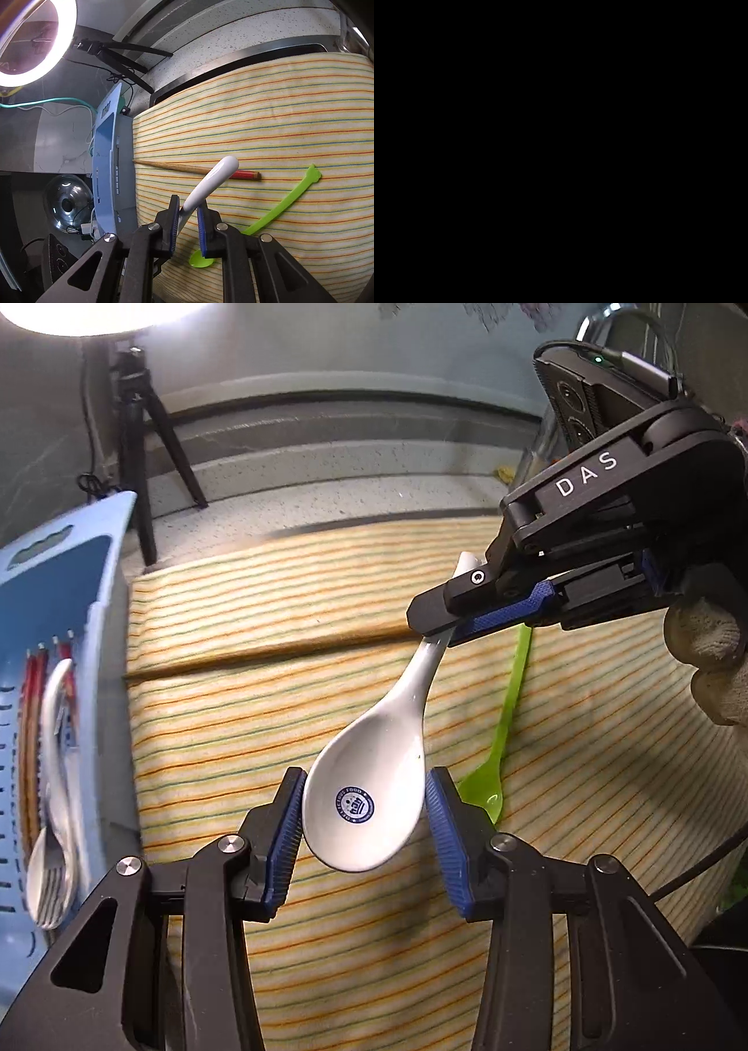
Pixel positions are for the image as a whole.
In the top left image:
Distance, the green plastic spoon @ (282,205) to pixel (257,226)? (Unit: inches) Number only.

1.2

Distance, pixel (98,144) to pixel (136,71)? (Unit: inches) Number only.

8.8

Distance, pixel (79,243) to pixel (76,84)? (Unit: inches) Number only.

32.1

